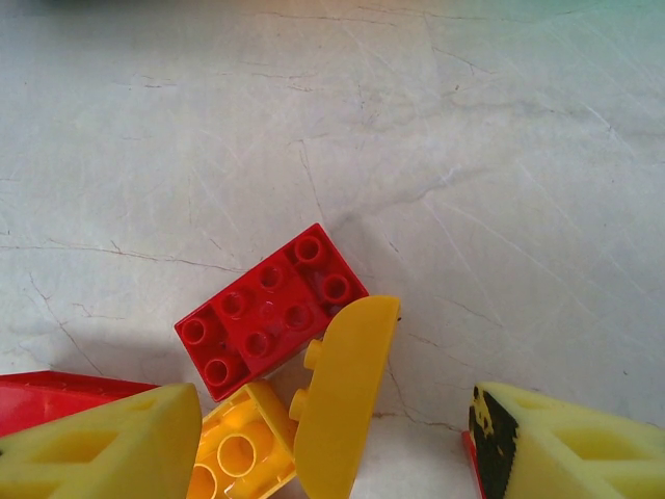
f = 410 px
Distance between the hollow yellow brick at (234, 452) and pixel (453, 109) please
[A] 15.0 cm
[B] 8.0 cm
Answer:
A
Tell me if the red brick at (270, 312) is nearer to the camera than 5.6 cm.
[A] No
[B] Yes
Answer:
A
whether pixel (219, 253) is farther from the viewer than the hollow yellow brick at (234, 452)
[A] No
[B] Yes
Answer:
B
Given pixel (54, 111) and pixel (653, 205), return the one farther from the camera.
[A] pixel (653, 205)
[B] pixel (54, 111)
Answer:
B
Quick sanity check: pixel (311, 320) more than 10 cm out from the camera?
[A] No
[B] Yes
Answer:
B
